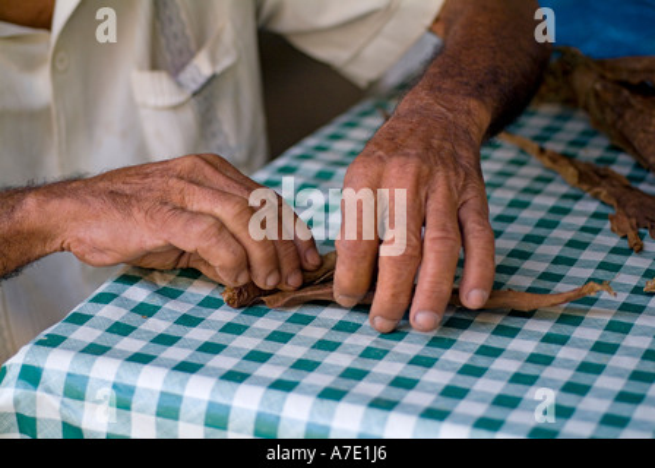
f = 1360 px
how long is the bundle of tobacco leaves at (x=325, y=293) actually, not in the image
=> 25 cm
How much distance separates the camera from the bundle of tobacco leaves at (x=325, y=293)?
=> 88 cm
